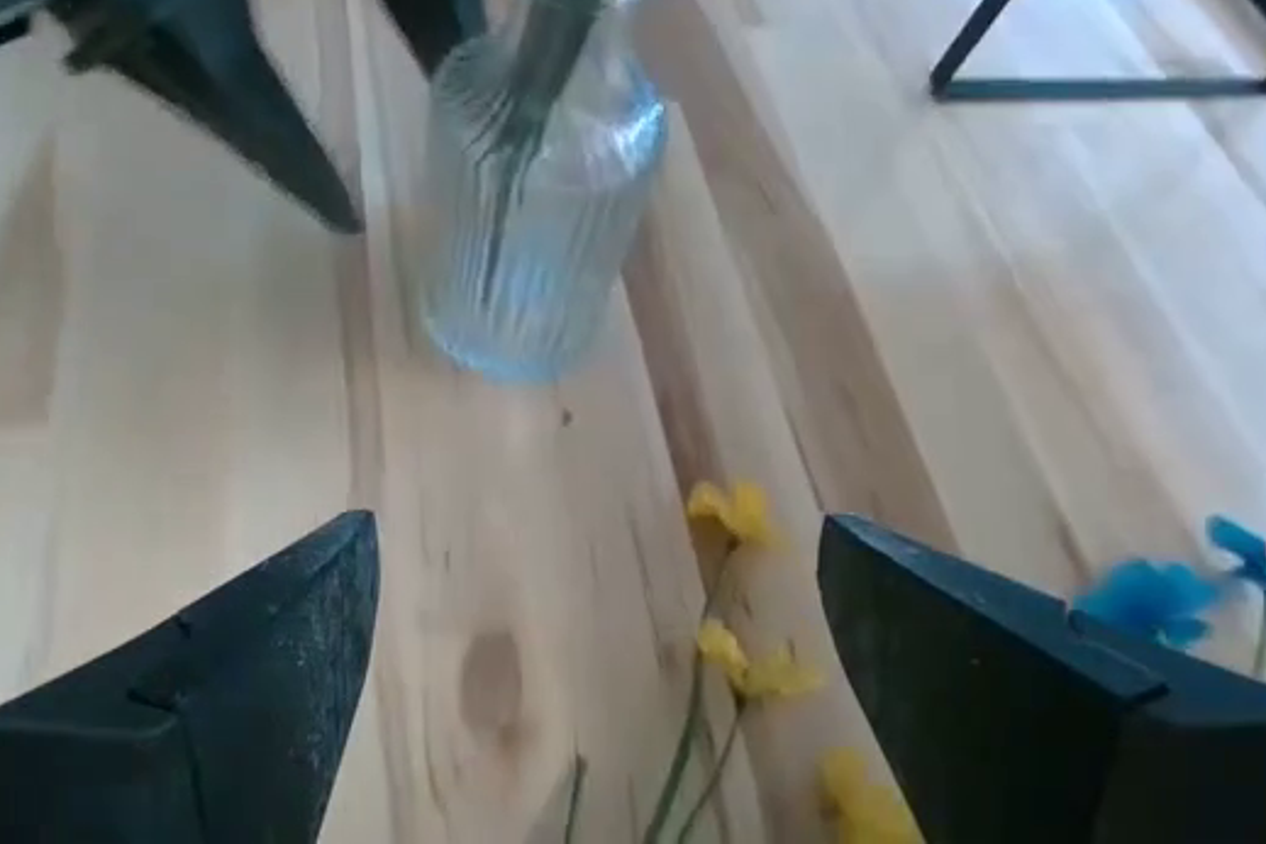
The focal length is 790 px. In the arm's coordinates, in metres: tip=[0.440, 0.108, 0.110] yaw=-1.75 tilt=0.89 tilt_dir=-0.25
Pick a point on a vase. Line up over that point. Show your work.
Vase: pixel (547, 137)
Going straight down, the gripper lands at: (533, 696)
Error right in the image ≈ -0.007 m
Error up in the image ≈ 0.106 m
Image right, in the arm's axes = (cos(yaw), sin(yaw)) = (cos(-1.75), sin(-1.75)) = (-0.178, -0.984)
Image up, in the arm's axes = (-sin(yaw), cos(yaw)) = (0.984, -0.178)
Move = error right * image right + error up * image up = -0.007 * (-0.178, -0.984) + 0.106 * (0.984, -0.178) = (0.106, -0.012) m
Goal = tip + move = (0.440, 0.108) + (0.106, -0.012) = (0.546, 0.096) m
Distance to move = sqrt(0.106^2 + (-0.012)^2) = 0.107 m
Already lined up (within 0.02 m)? 0.107 >= 0.02, so no
